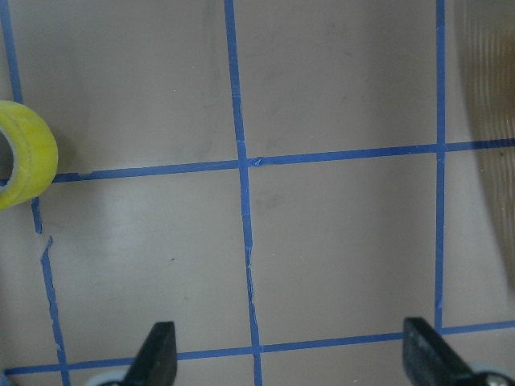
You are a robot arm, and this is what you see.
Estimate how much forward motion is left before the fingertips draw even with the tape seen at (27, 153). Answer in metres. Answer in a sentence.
The approach-axis offset between the TCP and the tape seen at (27, 153) is 0.219 metres.
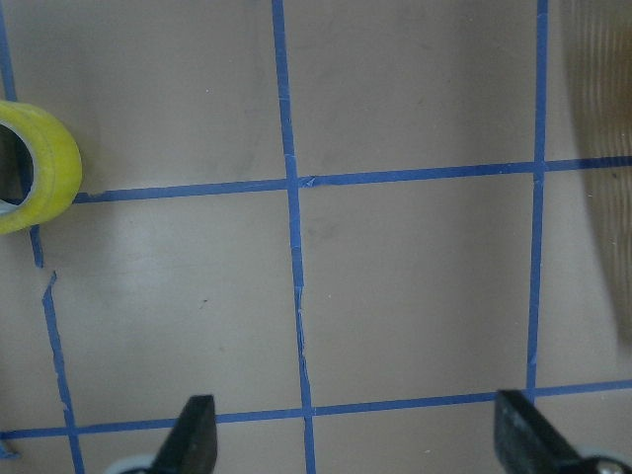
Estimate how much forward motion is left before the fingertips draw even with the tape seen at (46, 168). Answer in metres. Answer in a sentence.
The approach-axis offset between the TCP and the tape seen at (46, 168) is 0.222 metres.
